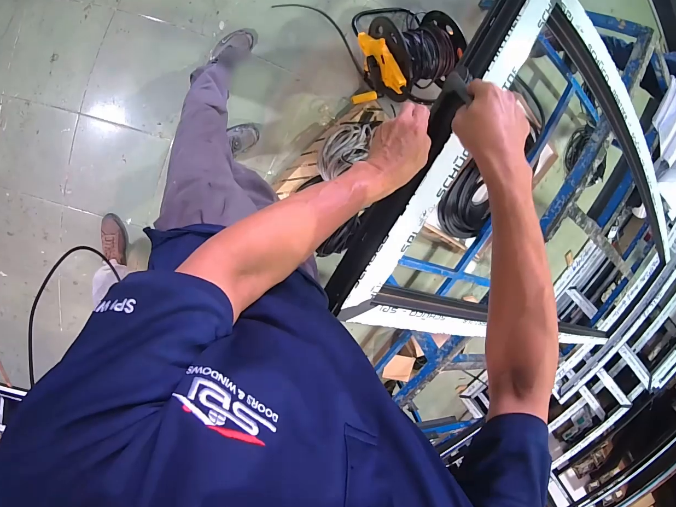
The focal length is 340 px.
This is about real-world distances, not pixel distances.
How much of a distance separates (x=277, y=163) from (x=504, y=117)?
109.5 cm

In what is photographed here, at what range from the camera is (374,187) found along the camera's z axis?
0.405 metres

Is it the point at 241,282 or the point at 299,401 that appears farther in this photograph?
the point at 241,282

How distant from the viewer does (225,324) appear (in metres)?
0.233

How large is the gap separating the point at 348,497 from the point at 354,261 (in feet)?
1.387

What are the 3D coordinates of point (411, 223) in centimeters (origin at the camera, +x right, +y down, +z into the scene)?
(11.5, -4.7, 52.2)

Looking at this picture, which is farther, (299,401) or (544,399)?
(544,399)

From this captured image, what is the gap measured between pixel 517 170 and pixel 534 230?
2.37 inches

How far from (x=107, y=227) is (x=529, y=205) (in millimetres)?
1402

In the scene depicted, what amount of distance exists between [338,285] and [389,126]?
0.288m

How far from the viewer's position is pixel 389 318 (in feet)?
2.127

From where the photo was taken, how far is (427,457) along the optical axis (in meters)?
0.235

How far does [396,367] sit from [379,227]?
1902 mm

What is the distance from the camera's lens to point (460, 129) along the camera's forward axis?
1.072ft

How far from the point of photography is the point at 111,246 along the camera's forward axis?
113.0 centimetres

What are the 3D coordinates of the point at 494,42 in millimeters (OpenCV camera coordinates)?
(225, -307, 378)

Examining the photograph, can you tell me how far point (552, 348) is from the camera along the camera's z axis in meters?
0.271

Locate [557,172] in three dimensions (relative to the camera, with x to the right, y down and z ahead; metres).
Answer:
(1.367, -0.520, 1.736)

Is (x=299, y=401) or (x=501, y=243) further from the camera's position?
(x=501, y=243)

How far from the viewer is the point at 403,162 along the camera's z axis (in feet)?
1.380

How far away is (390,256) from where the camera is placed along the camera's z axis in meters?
0.553
